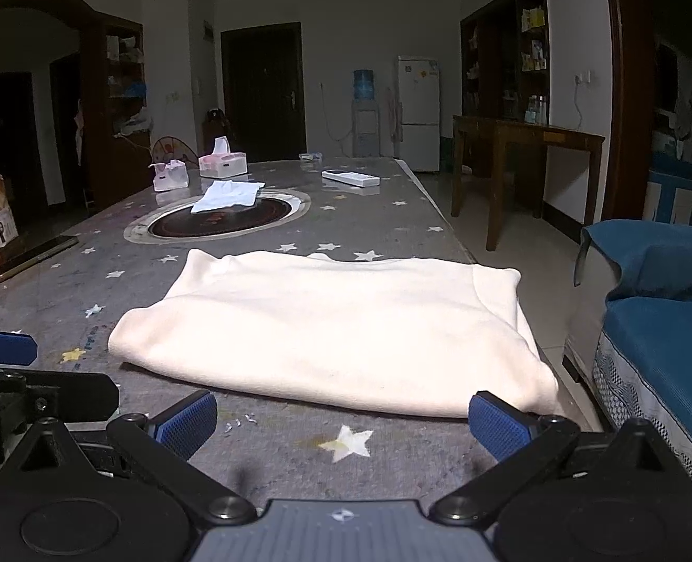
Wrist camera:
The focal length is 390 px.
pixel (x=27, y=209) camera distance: 351.9 centimetres
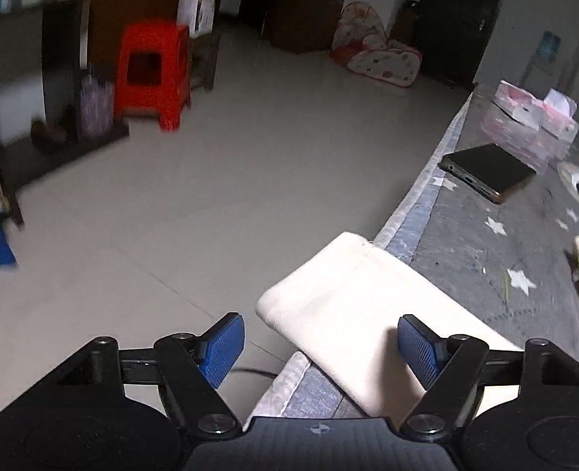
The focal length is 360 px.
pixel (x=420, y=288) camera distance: 18.4 centimetres
